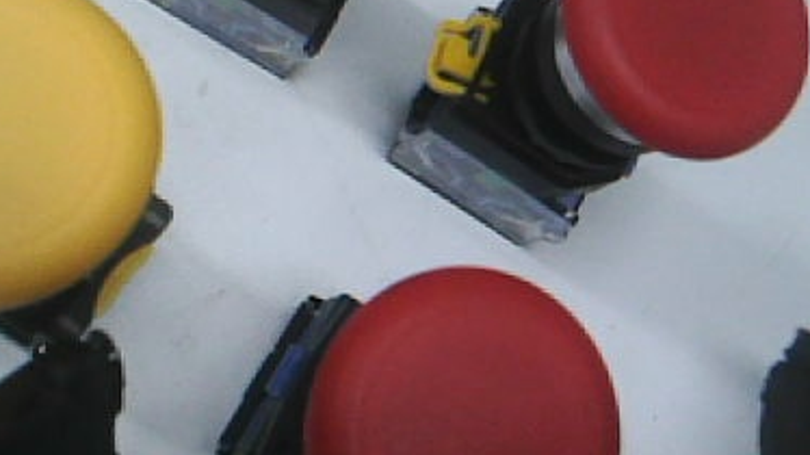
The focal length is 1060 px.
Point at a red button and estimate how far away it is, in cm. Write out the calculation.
Position in the image: (462, 419)
Edges: (306, 439), (618, 439)
Size in pixels = 618 - 306 = 312 px
Actual size ~ 3.7 cm
Depth = focal length * actual size / size in pixels = 1060 * 3.7 / 312 = 12.6 cm
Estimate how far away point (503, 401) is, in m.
0.123
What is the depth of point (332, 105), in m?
0.205
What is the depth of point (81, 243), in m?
0.114
